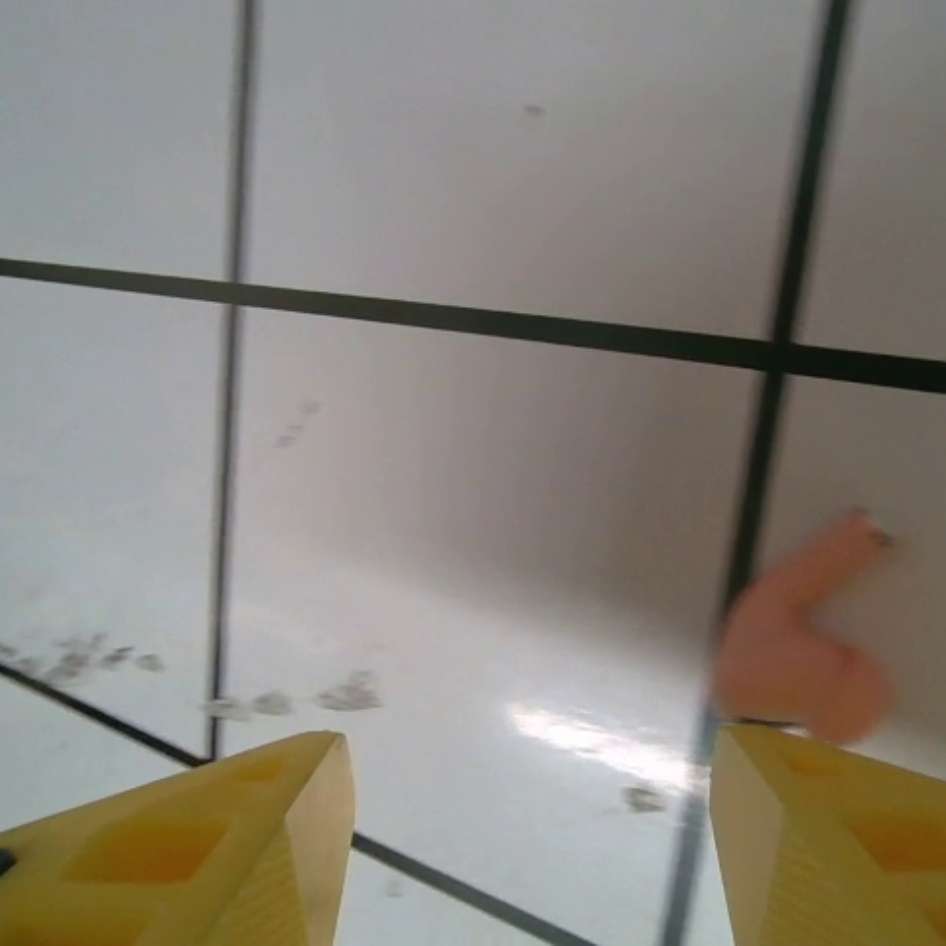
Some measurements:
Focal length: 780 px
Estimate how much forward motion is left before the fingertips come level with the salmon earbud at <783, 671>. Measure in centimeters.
1.8 centimeters
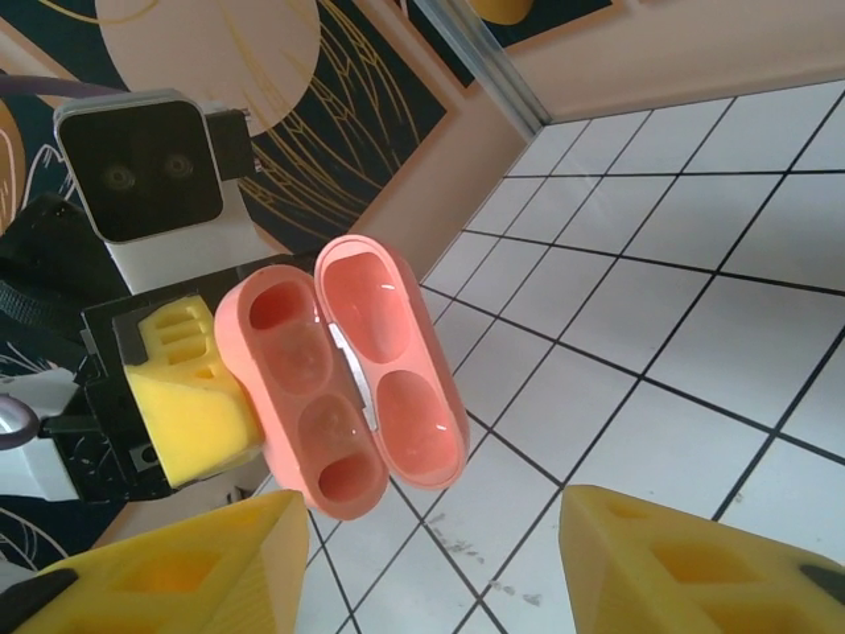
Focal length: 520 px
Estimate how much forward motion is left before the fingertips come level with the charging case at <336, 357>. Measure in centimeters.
3.6 centimeters
